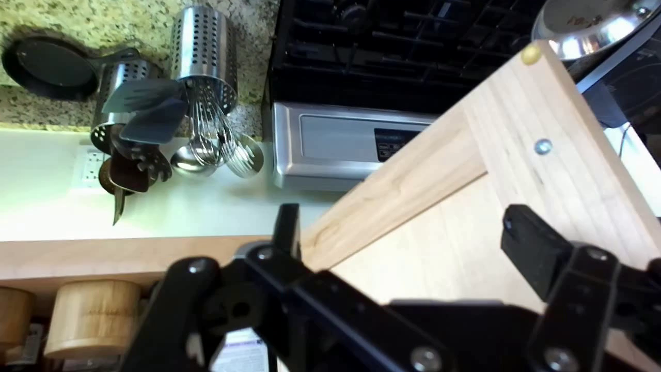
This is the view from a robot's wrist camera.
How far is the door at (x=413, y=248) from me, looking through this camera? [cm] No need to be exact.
I'd estimate 27 centimetres.
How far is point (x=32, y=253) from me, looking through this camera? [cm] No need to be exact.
I'd estimate 39 centimetres.
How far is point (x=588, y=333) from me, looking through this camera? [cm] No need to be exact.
I'd estimate 8 centimetres.
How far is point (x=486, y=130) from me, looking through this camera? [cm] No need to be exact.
I'd estimate 23 centimetres.
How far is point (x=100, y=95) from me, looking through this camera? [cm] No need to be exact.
I'd estimate 75 centimetres.
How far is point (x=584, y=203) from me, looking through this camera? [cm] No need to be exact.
I'd estimate 18 centimetres.
